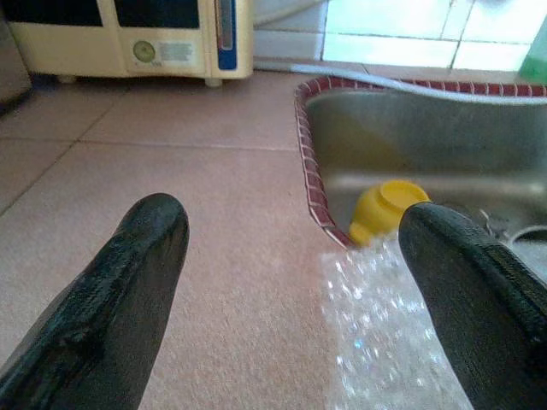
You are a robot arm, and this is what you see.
### The tiled counter at pixel (231, 213) closer than 11 centimetres to the lens? Answer yes or no.
no

### hey which is further back, pixel (351, 219) or pixel (367, 330)
pixel (351, 219)

### Would pixel (171, 390) be farther from the viewpoint than pixel (226, 41)? Answer yes or no.
no

### Where along the depth axis is pixel (517, 16), counting from the camera? In centimetres, please. Leave out the unit.
47.3

### In terms of distance to the camera, which is greater: pixel (483, 44) or pixel (197, 352)?
pixel (483, 44)

